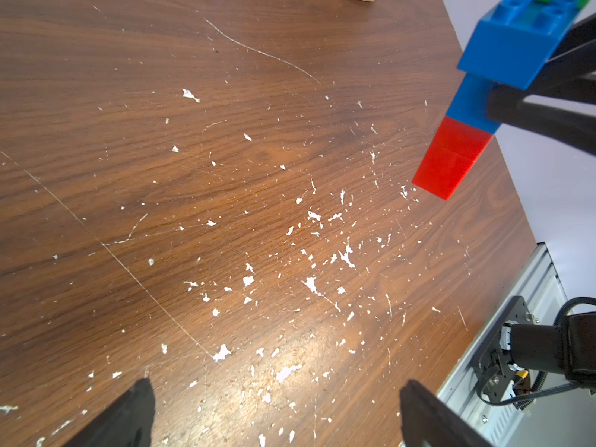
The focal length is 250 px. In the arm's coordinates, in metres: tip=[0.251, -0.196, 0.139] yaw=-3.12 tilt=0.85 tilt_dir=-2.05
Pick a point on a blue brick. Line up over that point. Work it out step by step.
Blue brick: pixel (518, 34)
Going straight down, the gripper lands at: (202, 338)
Gap right in the picture ~ 0.084 m
Gap up in the picture ~ 0.129 m
Picture right, in the arm's axes = (cos(yaw), sin(yaw)) = (cos(-3.12), sin(-3.12)) = (-1.000, -0.022)
Picture up, in the arm's axes = (-sin(yaw), cos(yaw)) = (0.022, -1.000)
Move = gap right * picture right + gap up * picture up = 0.084 * (-1.000, -0.022) + 0.129 * (0.022, -1.000) = (-0.081, -0.131) m
New position = tip + move = (0.251, -0.196) + (-0.081, -0.131) = (0.170, -0.327) m
Distance to move = sqrt((-0.081)**2 + (-0.131)**2) = 0.154 m
Lined up to begin with (within 0.02 m)? 0.154 >= 0.02, so no
